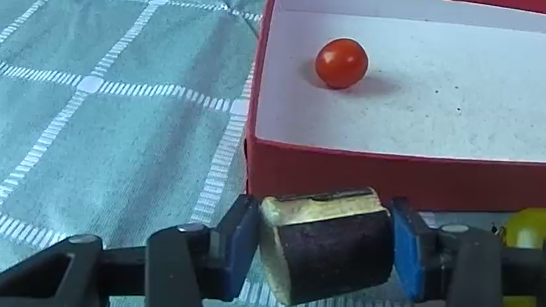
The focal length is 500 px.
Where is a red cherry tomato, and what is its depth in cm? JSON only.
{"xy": [340, 63], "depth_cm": 26.5}
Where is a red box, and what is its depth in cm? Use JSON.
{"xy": [495, 95], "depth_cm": 28.6}
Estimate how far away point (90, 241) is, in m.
0.092
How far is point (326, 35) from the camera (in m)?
0.324
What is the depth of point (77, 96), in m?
0.244
